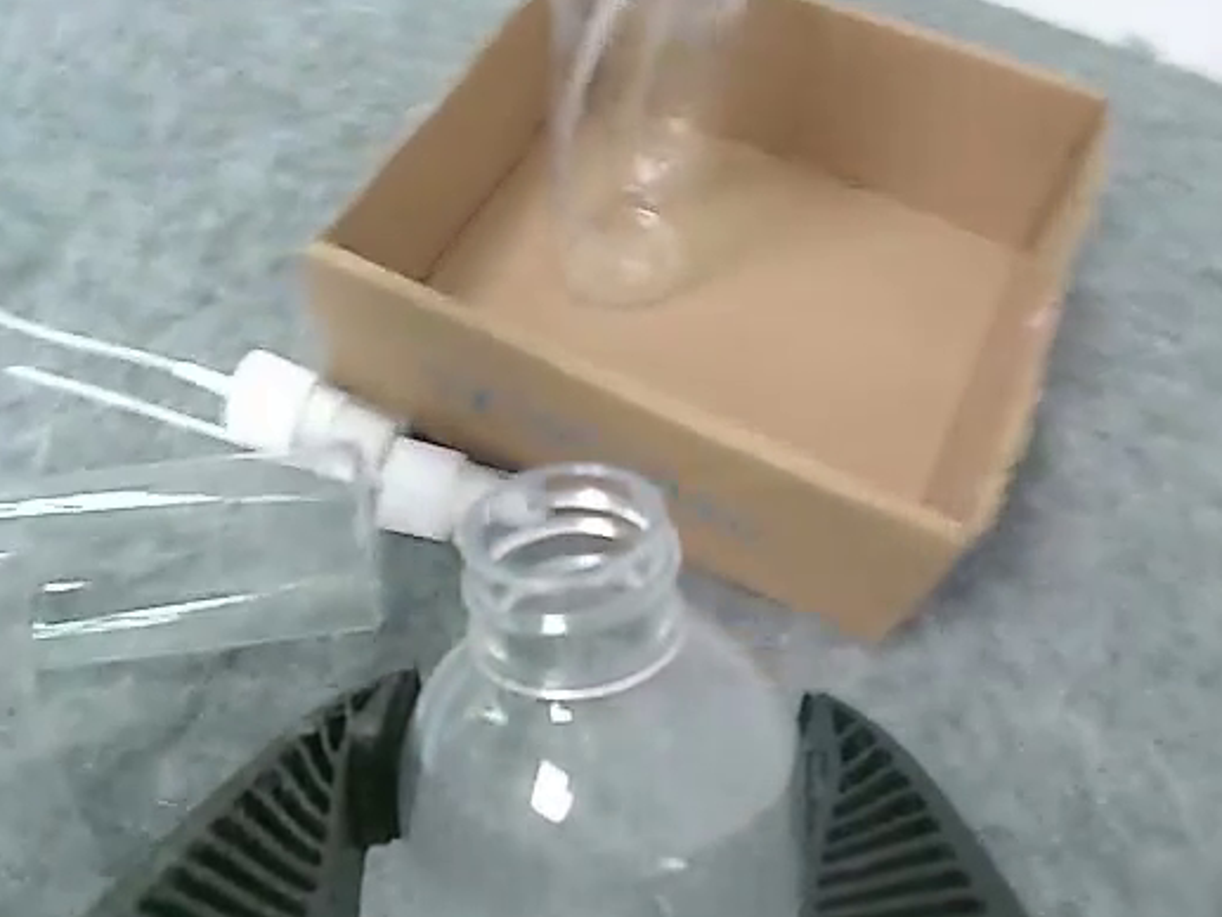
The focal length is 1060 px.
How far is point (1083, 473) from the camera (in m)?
0.293
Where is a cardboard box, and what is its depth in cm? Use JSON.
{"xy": [828, 400], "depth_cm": 30.1}
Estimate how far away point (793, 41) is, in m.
0.312
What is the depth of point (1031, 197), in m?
0.313
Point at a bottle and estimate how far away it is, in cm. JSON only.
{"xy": [603, 797], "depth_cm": 10.9}
